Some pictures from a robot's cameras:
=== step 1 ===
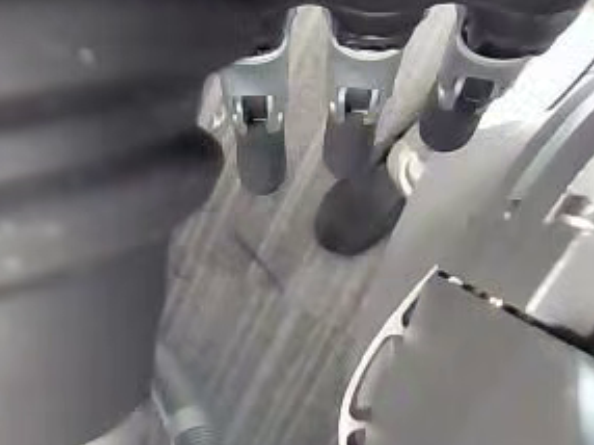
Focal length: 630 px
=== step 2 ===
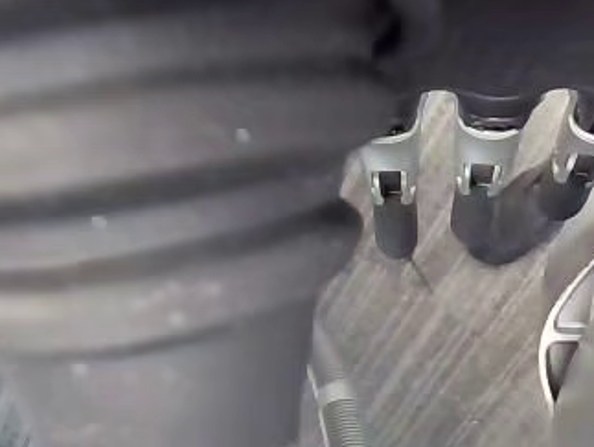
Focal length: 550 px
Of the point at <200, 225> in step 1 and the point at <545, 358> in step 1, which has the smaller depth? point at <545, 358> in step 1
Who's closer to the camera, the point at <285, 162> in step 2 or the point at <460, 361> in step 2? point at <285, 162> in step 2
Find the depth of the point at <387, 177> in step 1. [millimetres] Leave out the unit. 567
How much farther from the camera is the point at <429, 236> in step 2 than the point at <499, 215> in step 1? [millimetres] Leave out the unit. 393
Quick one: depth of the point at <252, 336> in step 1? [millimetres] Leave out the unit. 618
